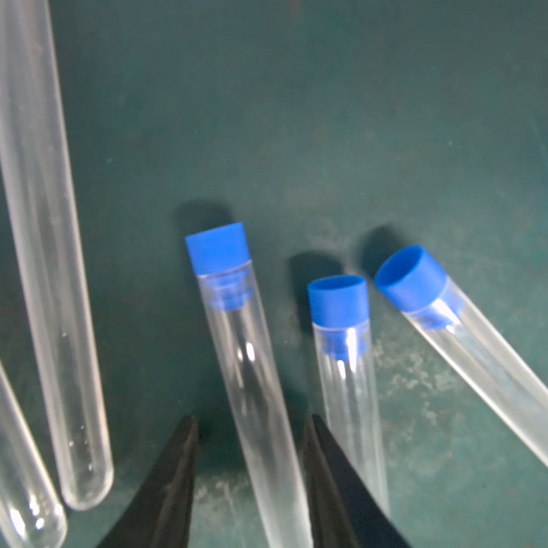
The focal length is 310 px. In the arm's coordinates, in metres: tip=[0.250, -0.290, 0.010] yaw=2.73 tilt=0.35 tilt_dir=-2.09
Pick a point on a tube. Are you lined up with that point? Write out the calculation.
Tube: at (245, 361)
Going straight down, the gripper lands at: (252, 440)
Gap right in the image ≈ -0.002 m
Gap up in the image ≈ 0.027 m
Image right, in the arm's axes = (cos(yaw), sin(yaw)) = (cos(2.73), sin(2.73)) = (-0.916, 0.400)
Image up, in the arm's axes = (-sin(yaw), cos(yaw)) = (-0.400, -0.916)
Move = gap right · image right + gap up · image up = -0.002 · (-0.916, 0.400) + 0.027 · (-0.400, -0.916) = (-0.009, -0.026) m
Goal = tip + move = (0.250, -0.290) + (-0.009, -0.026) = (0.241, -0.316) m
Distance to move = √((-0.009)² + (-0.026)²) = 0.028 m
Lined up (within 0.02 m)? 0.028 ≥ 0.02, so no
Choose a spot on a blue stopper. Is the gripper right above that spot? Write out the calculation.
Blue stopper: at (218, 250)
Going straight down, the gripper lands at: (252, 440)
Gap right in the image ≈ -0.009 m
Gap up in the image ≈ 0.056 m
Image right, in the arm's axes = (cos(yaw), sin(yaw)) = (cos(2.73), sin(2.73)) = (-0.916, 0.400)
Image up, in the arm's axes = (-sin(yaw), cos(yaw)) = (-0.400, -0.916)
Move = gap right · image right + gap up · image up = -0.009 · (-0.916, 0.400) + 0.056 · (-0.400, -0.916) = (-0.014, -0.055) m
Goal = tip + move = (0.250, -0.290) + (-0.014, -0.055) = (0.236, -0.345) m
Distance to move = √((-0.014)² + (-0.055)²) = 0.057 m
Lined up (within 0.02 m)? 0.057 ≥ 0.02, so no
